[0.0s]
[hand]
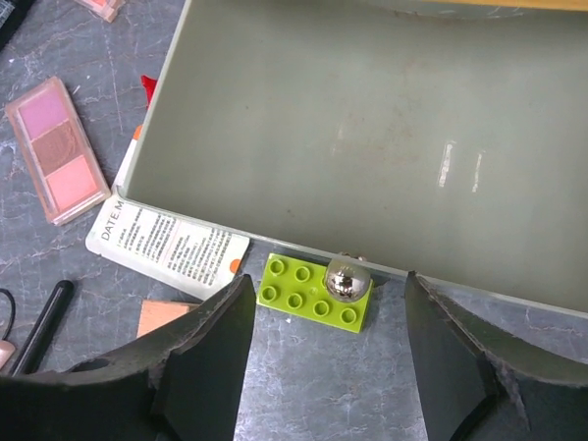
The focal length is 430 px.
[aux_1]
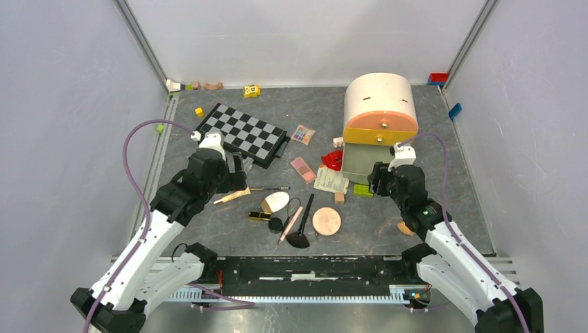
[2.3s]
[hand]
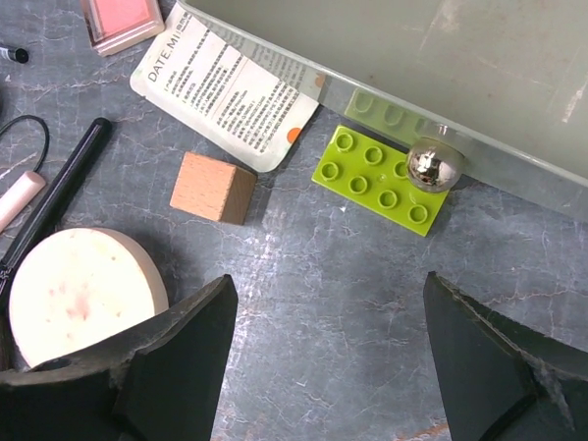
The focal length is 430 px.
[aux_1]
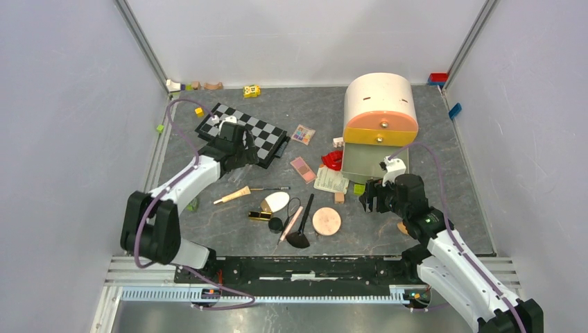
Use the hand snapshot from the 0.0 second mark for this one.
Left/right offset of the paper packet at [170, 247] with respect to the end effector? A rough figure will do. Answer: 11 cm left or so.
